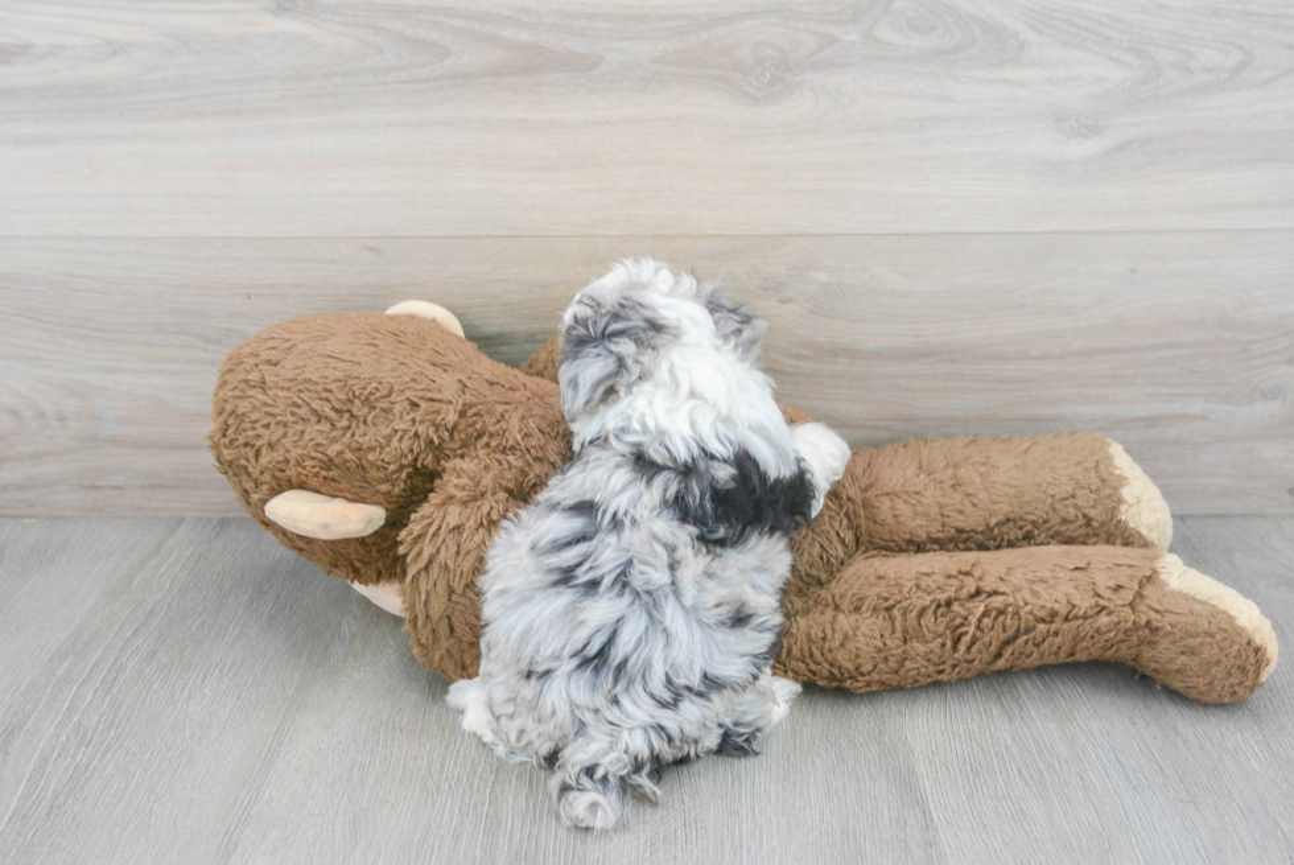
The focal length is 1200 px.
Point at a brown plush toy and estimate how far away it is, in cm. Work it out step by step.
Position in the image: (860, 579)
Edge pixels: (218, 428), (1264, 618)
Size in pixels = √((1264 - 218)² + (618 - 428)²) = 1063 px
Real size ≈ 55.0 cm
Depth = focal length · real size / size in pixels = 1200 · 55.0 / 1063 = 62.1 cm
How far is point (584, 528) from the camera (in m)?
0.567
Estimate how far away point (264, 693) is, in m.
0.644
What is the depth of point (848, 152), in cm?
68.3
